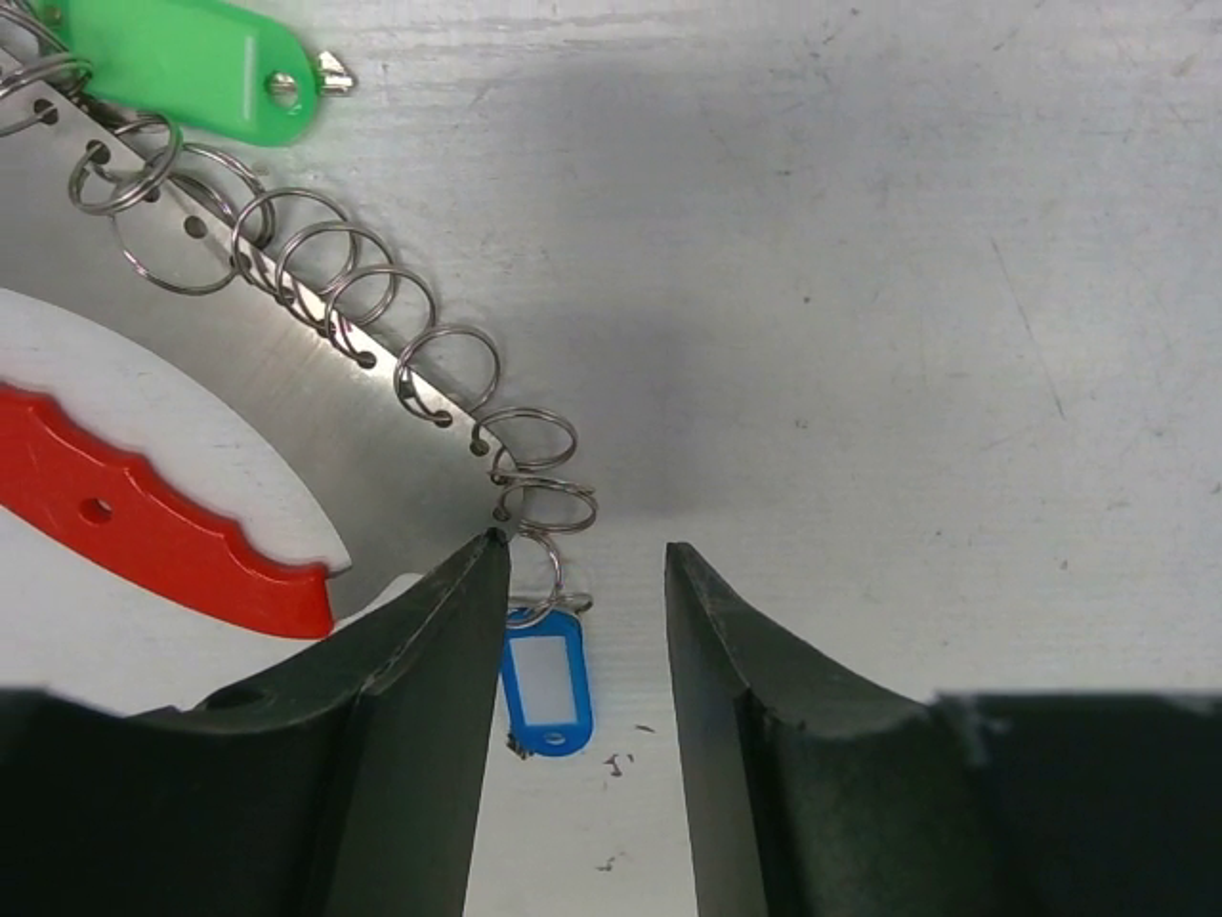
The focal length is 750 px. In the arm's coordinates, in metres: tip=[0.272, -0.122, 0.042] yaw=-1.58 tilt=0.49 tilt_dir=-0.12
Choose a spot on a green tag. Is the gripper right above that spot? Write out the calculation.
Green tag: pixel (197, 62)
Spot straight below the gripper: (580, 490)
Gap right in the image ≈ -0.067 m
Gap up in the image ≈ 0.089 m
Image right, in the arm's axes = (cos(yaw), sin(yaw)) = (cos(-1.58), sin(-1.58)) = (-0.009, -1.000)
Image up, in the arm's axes = (-sin(yaw), cos(yaw)) = (1.000, -0.009)
Move = gap right · image right + gap up · image up = -0.067 · (-0.009, -1.000) + 0.089 · (1.000, -0.009) = (0.090, 0.066) m
Goal = tip + move = (0.272, -0.122) + (0.090, 0.066) = (0.362, -0.056) m
Distance to move = √(0.090² + 0.066²) = 0.112 m
Lined up (within 0.02 m)? 0.112 ≥ 0.02, so no
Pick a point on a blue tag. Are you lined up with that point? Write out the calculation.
Blue tag: pixel (545, 679)
Spot straight below the gripper: (580, 490)
Gap right in the image ≈ -0.010 m
Gap up in the image ≈ -0.053 m
Image right, in the arm's axes = (cos(yaw), sin(yaw)) = (cos(-1.58), sin(-1.58)) = (-0.009, -1.000)
Image up, in the arm's axes = (-sin(yaw), cos(yaw)) = (1.000, -0.009)
Move = gap right · image right + gap up · image up = -0.010 · (-0.009, -1.000) + (-0.053) · (1.000, -0.009) = (-0.053, 0.010) m
Goal = tip + move = (0.272, -0.122) + (-0.053, 0.010) = (0.219, -0.112) m
Distance to move = √((-0.053)² + 0.010²) = 0.054 m
Lined up (within 0.02 m)? 0.054 ≥ 0.02, so no
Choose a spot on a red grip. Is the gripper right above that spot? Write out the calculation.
Red grip: pixel (90, 495)
Spot straight below the gripper: (580, 490)
Gap right in the image ≈ -0.111 m
Gap up in the image ≈ 0.003 m
Image right, in the arm's axes = (cos(yaw), sin(yaw)) = (cos(-1.58), sin(-1.58)) = (-0.009, -1.000)
Image up, in the arm's axes = (-sin(yaw), cos(yaw)) = (1.000, -0.009)
Move = gap right · image right + gap up · image up = -0.111 · (-0.009, -1.000) + 0.003 · (1.000, -0.009) = (0.004, 0.111) m
Goal = tip + move = (0.272, -0.122) + (0.004, 0.111) = (0.276, -0.011) m
Distance to move = √(0.004² + 0.111²) = 0.111 m
Lined up (within 0.02 m)? 0.111 ≥ 0.02, so no
